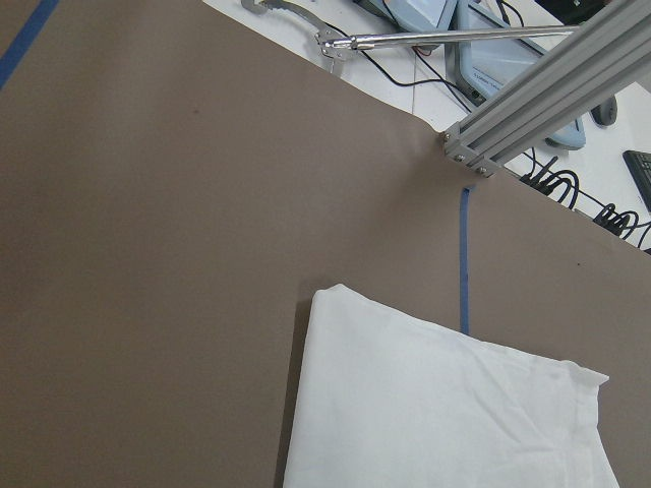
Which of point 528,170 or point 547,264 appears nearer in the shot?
point 547,264

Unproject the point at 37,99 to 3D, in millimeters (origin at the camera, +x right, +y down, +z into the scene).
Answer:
(-187, -96, 305)

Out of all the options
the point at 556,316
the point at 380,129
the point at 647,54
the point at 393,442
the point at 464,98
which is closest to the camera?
the point at 393,442

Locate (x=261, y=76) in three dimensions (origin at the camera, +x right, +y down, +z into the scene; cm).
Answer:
(-5.6, -14.9, 41.3)

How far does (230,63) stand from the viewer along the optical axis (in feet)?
1.315

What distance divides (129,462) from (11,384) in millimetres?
73

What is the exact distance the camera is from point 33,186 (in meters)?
0.284

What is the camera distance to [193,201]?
33.5 cm

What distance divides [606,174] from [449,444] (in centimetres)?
78.6

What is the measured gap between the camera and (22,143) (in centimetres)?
29.0

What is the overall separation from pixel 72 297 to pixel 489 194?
41.8 cm

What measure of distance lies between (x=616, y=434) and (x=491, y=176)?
29.6 cm

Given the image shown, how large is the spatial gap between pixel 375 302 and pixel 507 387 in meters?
0.151

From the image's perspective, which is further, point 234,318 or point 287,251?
point 287,251

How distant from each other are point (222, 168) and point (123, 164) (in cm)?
7.0

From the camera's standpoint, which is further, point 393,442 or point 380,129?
point 380,129

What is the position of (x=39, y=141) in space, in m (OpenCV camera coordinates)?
(-0.180, -0.066, 0.296)

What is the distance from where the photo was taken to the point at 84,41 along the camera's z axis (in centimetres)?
33.9

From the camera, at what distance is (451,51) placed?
0.791 metres

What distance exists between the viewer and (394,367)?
1.207ft

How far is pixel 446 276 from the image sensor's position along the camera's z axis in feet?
1.432

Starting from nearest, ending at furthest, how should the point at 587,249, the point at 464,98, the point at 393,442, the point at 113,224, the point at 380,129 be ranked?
the point at 113,224 → the point at 393,442 → the point at 380,129 → the point at 587,249 → the point at 464,98

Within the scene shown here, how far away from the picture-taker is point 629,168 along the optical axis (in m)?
1.001
